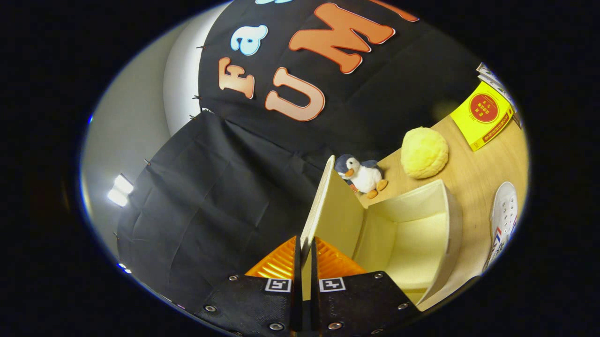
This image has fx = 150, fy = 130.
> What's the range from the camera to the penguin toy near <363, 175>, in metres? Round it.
Approximately 0.55m.
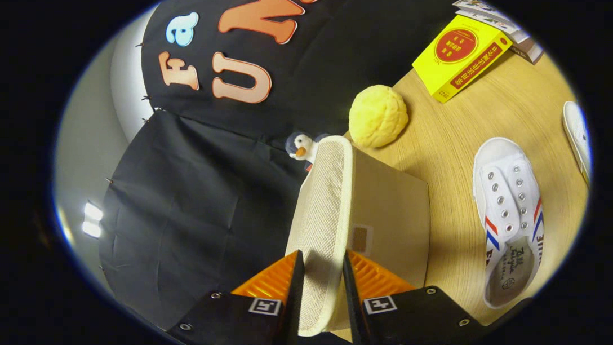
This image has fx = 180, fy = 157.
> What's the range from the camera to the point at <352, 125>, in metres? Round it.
Approximately 0.41m.
